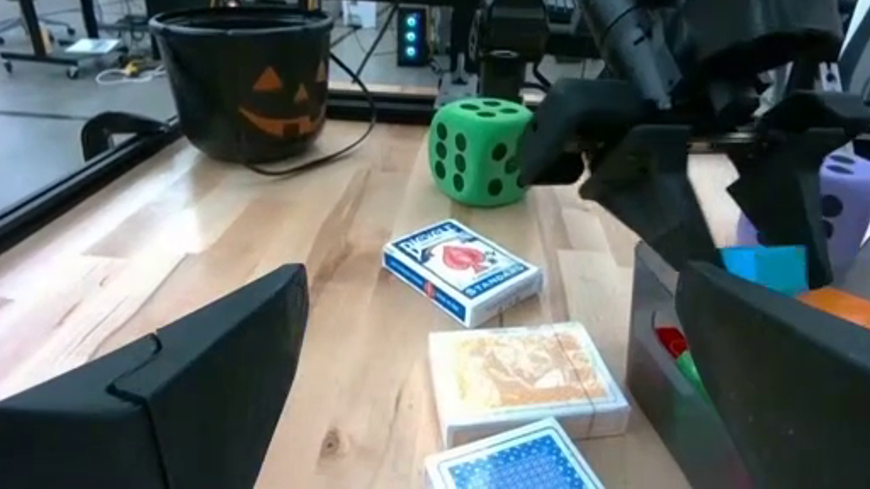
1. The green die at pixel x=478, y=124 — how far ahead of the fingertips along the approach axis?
14 in
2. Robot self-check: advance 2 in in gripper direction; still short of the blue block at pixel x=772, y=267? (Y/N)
Y
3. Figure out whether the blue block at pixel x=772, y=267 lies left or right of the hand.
right
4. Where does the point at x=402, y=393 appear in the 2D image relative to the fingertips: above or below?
below
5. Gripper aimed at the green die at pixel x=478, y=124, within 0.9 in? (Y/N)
N
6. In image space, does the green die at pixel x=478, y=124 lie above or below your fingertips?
above
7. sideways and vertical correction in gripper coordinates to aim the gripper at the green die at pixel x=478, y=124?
right by 1 in, down by 2 in
